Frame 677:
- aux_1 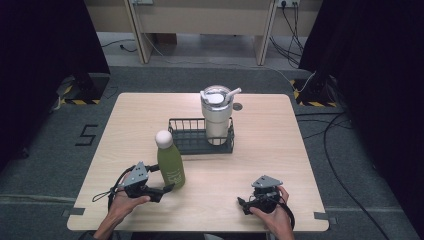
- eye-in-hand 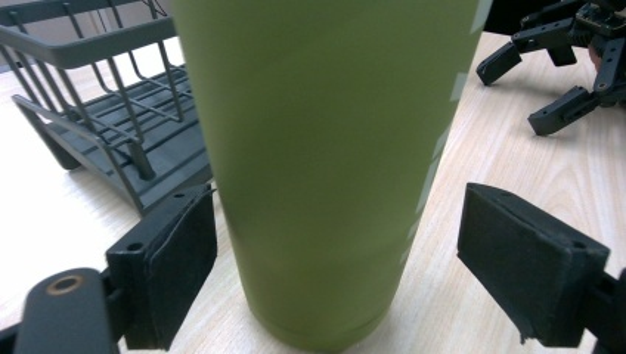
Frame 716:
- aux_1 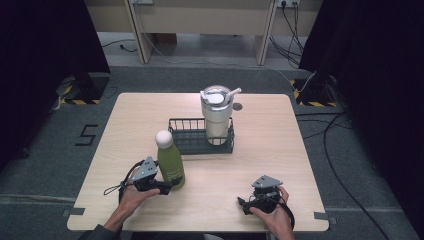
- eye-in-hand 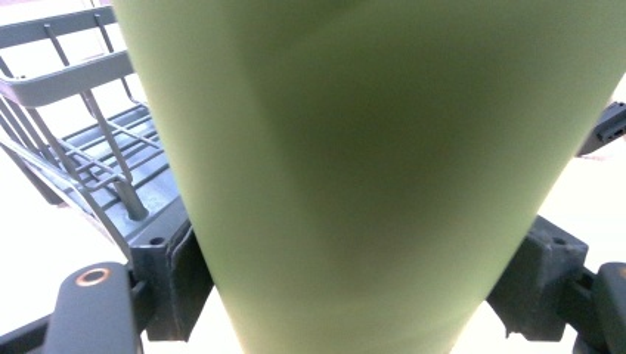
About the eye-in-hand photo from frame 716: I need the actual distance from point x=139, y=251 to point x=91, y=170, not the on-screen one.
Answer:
0.152 meters
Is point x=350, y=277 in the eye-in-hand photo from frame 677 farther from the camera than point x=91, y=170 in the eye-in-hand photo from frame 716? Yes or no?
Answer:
no
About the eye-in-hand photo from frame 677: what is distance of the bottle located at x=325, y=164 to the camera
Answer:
0.068 meters
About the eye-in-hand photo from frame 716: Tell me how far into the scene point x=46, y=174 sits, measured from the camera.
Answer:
0.172 meters
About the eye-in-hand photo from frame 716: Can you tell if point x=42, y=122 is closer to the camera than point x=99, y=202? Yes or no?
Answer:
yes
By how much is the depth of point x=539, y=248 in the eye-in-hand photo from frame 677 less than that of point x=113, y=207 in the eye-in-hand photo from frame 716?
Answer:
0.106 meters
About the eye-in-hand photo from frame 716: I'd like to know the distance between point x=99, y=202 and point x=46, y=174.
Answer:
0.032 meters
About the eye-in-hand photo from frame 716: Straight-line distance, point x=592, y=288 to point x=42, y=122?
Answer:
0.174 meters
